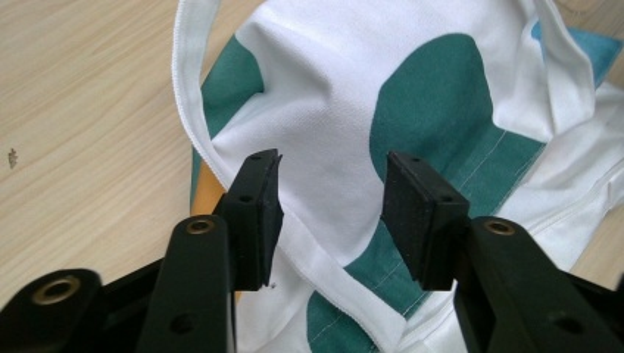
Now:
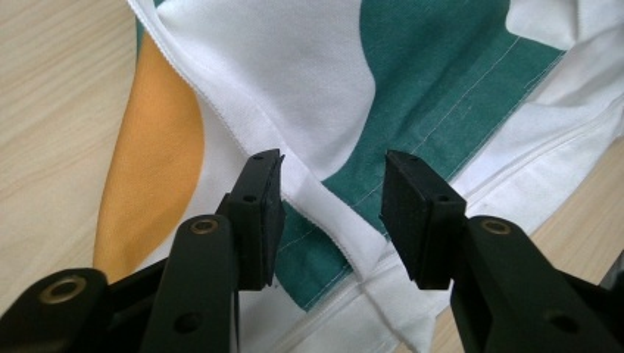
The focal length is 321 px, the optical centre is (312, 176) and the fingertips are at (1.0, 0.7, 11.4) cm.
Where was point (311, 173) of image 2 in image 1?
[334, 259]
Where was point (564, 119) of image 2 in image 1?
[554, 201]
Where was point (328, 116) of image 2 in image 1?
[349, 215]
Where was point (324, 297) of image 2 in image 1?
out of view
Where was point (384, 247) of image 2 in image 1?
[405, 326]
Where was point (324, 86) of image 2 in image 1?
[345, 192]
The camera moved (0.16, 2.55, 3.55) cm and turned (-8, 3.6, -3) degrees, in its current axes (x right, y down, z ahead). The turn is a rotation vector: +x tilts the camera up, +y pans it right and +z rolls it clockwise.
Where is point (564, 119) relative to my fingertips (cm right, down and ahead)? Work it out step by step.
In image 1: (554, 201)
Lens distortion: small
Corrected for the turn = (554, 201) rotated by (8, -3.6, 3) degrees = (523, 168)
Shift in y = 168 − 119 = 49 px
Pixels from centre = 168 − 176 = -8 px
Depth = (focal length × move down − pixels from centre × move ahead) / shift = (321 × 2.55 − (-8) × 3.55) / 49 = (818.55 − (-28.4)) / 49 = 846.95 / 49 = 17.3 cm
Right of the camera ≈ 13.8 cm
Down from the camera ≈ -3.1 cm
From the fingertips = (right, down, depth) − fingertips = (13.8, -3.1, 17.3) − (1.0, 0.7, 11.4) = (12.8, -3.8, 5.9) cm
If I closed now, would that point be between the fingertips? no
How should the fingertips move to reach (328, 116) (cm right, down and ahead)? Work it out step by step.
In image 1: (349, 215)
Lens distortion: small
Corrected for the turn = (349, 215) rotated by (8, -3.6, 3) degrees = (328, 171)
Shift in y = 171 − 116 = 55 px
Pixels from centre = 171 − 176 = -5 px
Depth = (focal length × move down − pixels from centre × move ahead) / shift = (321 × 2.55 − (-5) × 3.55) / 55 = (818.55 − (-17.75)) / 55 = 836.3 / 55 = 15.2 cm
Right of the camera = (x − centre x) × depth / focal length = (328 − 312) × 15.2 / 321 = 0.8 cm
Down from the camera = (y − centre y) × depth / focal length = (116 − 176) × 15.2 / 321 = -2.8 cm
From the fingertips = (right, down, depth) − fingertips = (0.8, -2.8, 15.2) − (1.0, 0.7, 11.4) = (-0.2, -3.5, 3.8) cm
If I closed now, would that point be between the fingertips? no
